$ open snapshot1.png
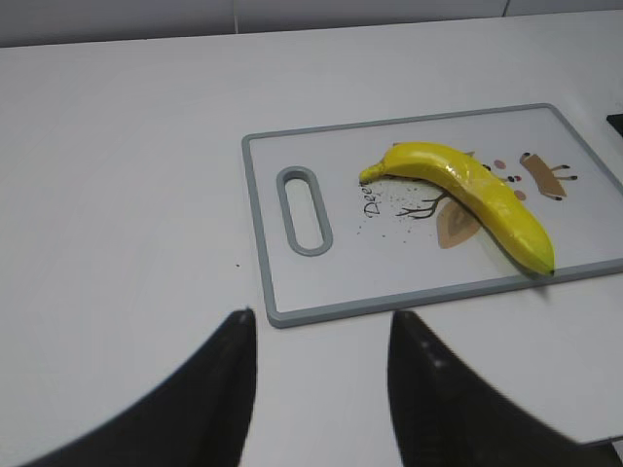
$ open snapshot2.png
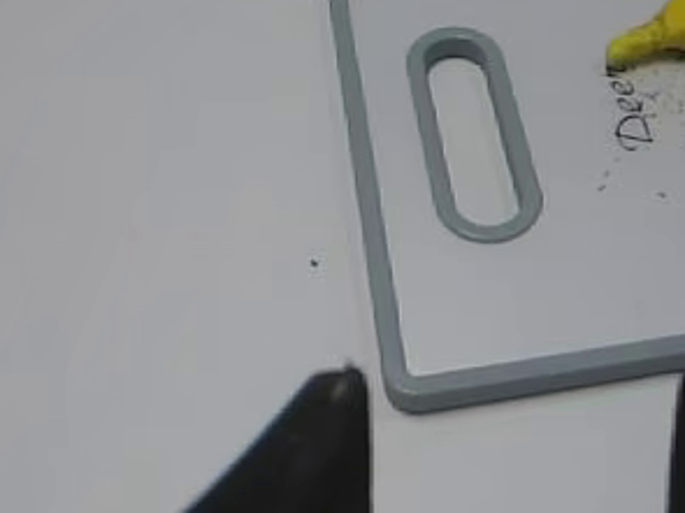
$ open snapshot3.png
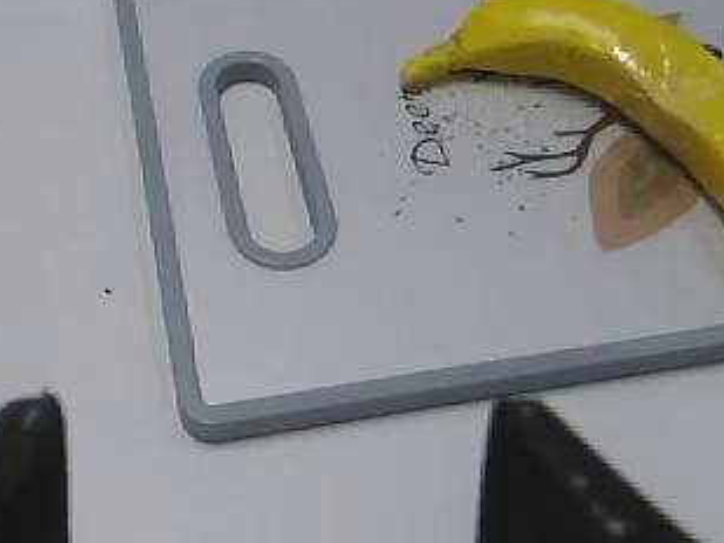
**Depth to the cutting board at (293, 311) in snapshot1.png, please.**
Roughly 36.9cm from the viewpoint.

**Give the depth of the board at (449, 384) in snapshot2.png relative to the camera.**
The board at (449, 384) in snapshot2.png sits about 37.1cm away.

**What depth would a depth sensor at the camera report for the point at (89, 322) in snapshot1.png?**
About 37.0cm from the camera.

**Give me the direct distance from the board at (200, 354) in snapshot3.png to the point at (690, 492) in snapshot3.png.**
I get 15.9cm.

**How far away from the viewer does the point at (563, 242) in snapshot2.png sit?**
It's roughly 40.0cm from the lens.

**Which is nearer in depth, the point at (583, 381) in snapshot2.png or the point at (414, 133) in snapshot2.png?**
The point at (583, 381) in snapshot2.png is nearer the lens.

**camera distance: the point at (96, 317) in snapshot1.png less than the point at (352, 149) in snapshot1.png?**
Yes

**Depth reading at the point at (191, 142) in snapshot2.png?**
Looks like 44.9cm.

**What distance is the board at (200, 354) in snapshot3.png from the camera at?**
I'd estimate 38.3cm.

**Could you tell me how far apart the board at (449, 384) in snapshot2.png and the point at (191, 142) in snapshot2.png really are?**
Straight line: 14.8cm.

